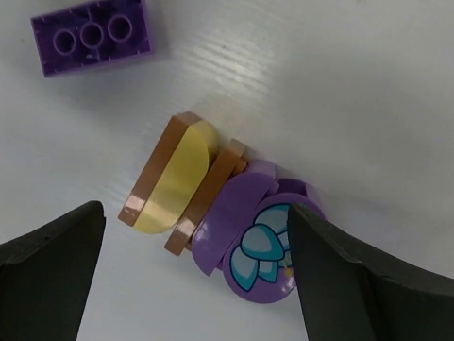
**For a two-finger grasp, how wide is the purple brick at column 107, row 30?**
About 3.1 cm, judging by the image.

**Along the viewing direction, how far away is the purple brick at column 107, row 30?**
The purple brick at column 107, row 30 sits about 18.8 cm away.

